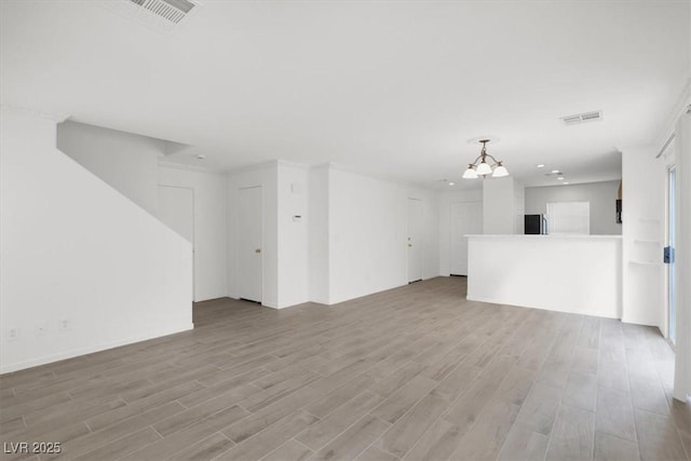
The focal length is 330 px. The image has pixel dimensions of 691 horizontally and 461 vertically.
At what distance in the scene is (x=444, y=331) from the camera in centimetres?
438

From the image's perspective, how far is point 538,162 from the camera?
593cm

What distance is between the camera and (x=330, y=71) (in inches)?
99.3

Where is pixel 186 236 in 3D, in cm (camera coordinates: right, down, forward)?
(-295, 12, 616)

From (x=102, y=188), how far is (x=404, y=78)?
11.7 feet

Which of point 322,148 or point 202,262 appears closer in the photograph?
point 322,148

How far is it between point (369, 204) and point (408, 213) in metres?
1.77

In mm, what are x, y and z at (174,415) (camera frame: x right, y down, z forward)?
(-1250, 1348, 2432)

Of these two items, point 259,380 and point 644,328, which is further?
point 644,328

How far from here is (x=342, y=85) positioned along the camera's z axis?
276cm

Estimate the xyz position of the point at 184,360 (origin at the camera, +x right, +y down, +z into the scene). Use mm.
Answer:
(-1694, 1360, 3494)

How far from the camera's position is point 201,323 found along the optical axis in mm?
4883

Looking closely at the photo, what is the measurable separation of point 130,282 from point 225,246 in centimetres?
274

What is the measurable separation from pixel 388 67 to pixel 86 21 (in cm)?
189

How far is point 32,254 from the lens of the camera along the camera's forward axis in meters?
3.33

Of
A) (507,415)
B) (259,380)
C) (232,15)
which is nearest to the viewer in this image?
(232,15)

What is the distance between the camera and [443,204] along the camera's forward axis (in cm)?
1006

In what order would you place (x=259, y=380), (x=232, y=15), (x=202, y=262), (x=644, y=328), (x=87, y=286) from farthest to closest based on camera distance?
(x=202, y=262), (x=644, y=328), (x=87, y=286), (x=259, y=380), (x=232, y=15)

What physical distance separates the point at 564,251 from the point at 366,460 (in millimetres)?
5124

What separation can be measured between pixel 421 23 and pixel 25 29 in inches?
93.3

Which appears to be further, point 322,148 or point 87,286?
point 322,148

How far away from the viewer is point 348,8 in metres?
1.80

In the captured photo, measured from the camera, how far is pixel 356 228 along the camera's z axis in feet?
22.0
